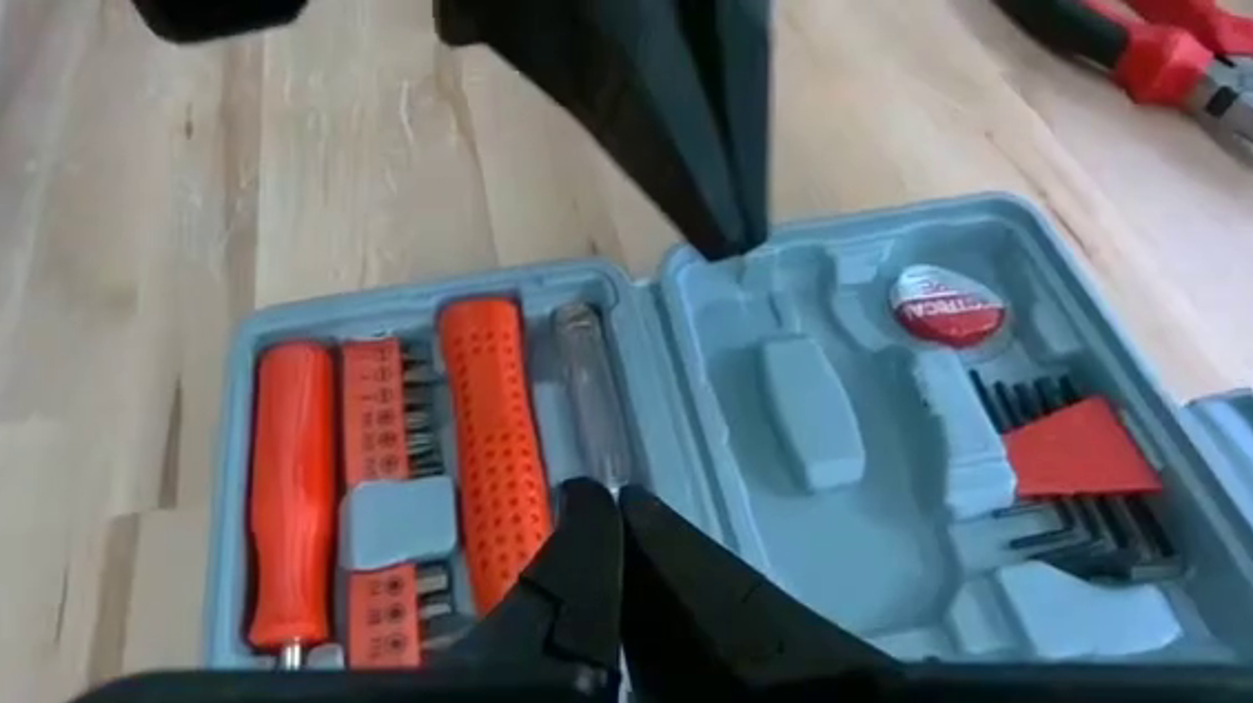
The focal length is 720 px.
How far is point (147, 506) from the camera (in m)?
0.21
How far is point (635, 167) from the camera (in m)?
0.14
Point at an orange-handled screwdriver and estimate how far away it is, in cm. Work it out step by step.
Position in the image: (289, 500)
Edge pixels: (250, 495), (338, 500)
Span in the image = √((338 − 250)² + (500 − 495)²) = 88 px
True span ≈ 2.3 cm
Distance from the camera = focal length × true span ÷ span in the image = 720 × 2.3 ÷ 88 = 18.8 cm
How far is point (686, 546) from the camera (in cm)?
8.3
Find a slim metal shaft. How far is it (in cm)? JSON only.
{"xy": [584, 400], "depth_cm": 20.2}
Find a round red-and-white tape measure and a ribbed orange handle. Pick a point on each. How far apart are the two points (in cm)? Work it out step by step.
Round red-and-white tape measure: at (945, 309), depth ≈ 21.9 cm
Ribbed orange handle: at (491, 453), depth ≈ 19.5 cm
Difference in the image plane ≈ 14.4 cm
Depth difference = 21.9 − 19.5 = 2.4 cm
Total distance = √(difference in the image plane² + depth difference²) = √(14.4² + 2.4²) = 14.6 cm
